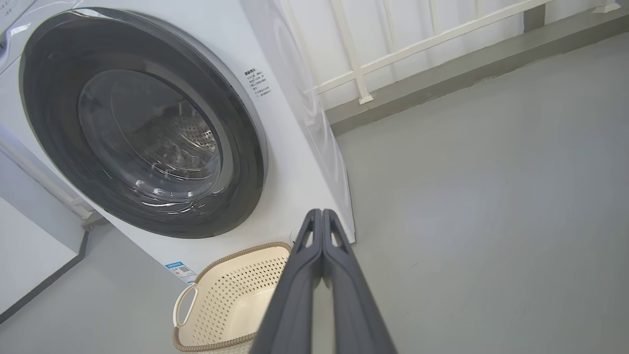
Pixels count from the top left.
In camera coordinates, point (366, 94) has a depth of 45.7 in.
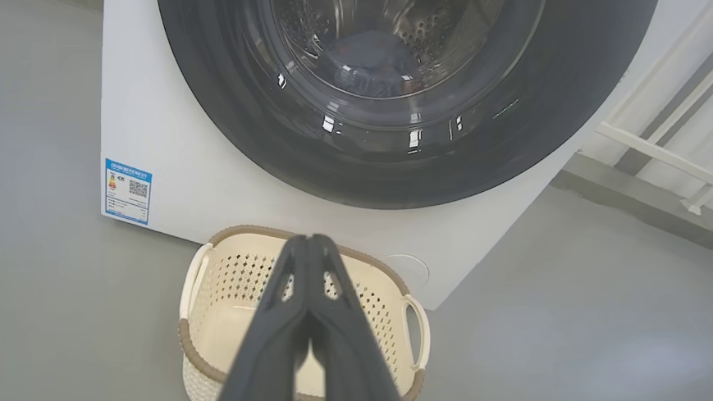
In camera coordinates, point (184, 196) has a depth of 21.8 in.
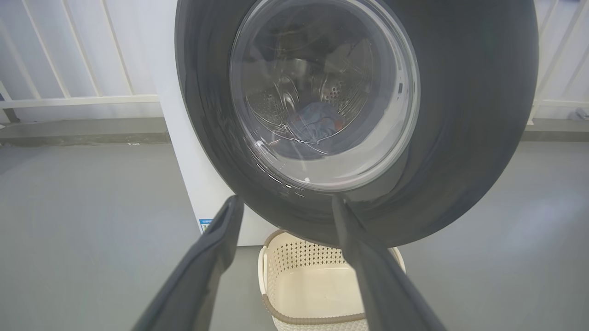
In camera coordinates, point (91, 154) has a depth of 42.6 in.
